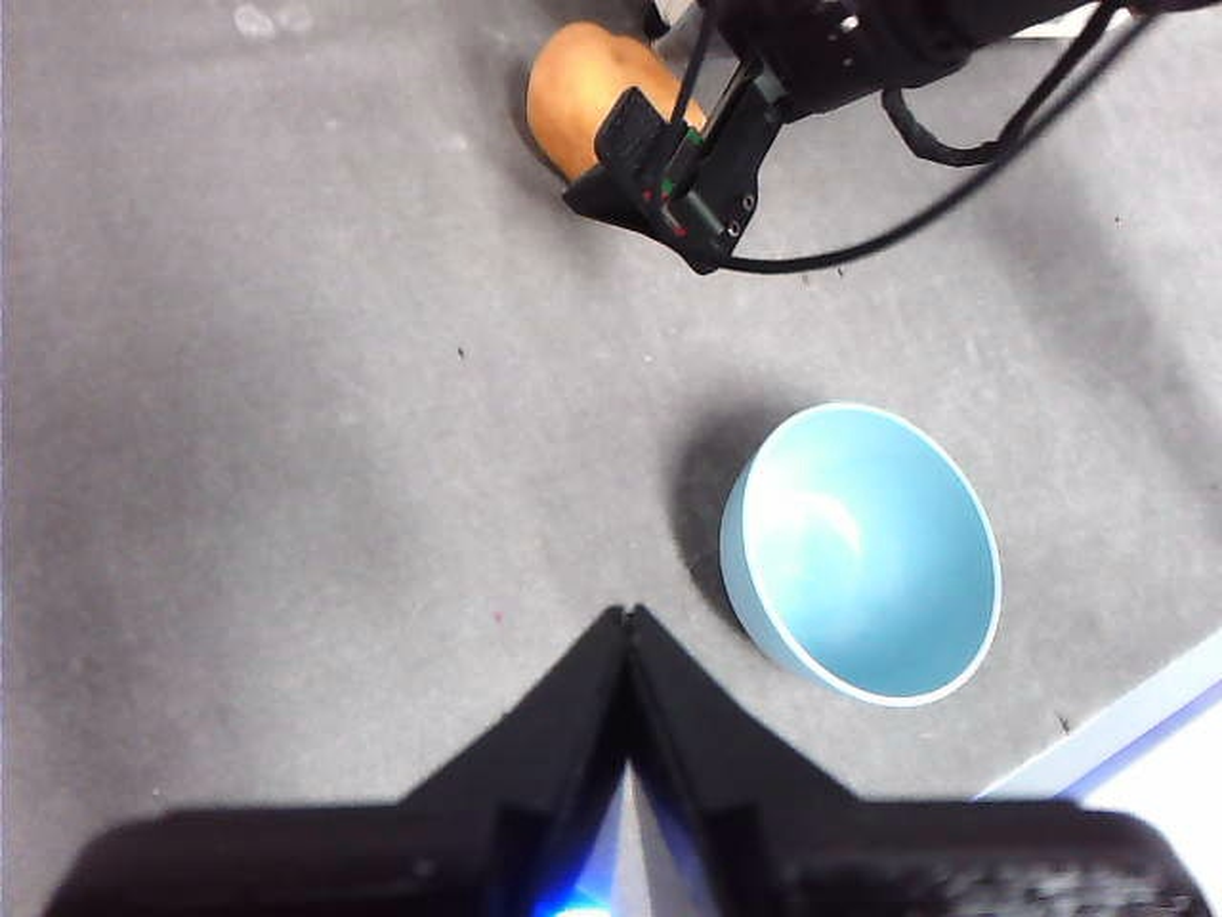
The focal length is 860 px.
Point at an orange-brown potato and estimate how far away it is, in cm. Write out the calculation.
Position in the image: (587, 65)
Opposite edges: (531, 128), (648, 50)
Span in the image = √((648 − 531)² + (128 − 50)²) = 141 px
Actual span ≈ 6.3 cm
Depth = focal length × actual span / span in the image = 860 × 6.3 / 141 = 38.4 cm
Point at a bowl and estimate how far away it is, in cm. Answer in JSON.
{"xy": [860, 545], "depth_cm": 39.4}
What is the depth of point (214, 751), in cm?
28.1
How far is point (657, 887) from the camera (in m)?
0.102
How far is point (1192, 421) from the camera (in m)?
0.536
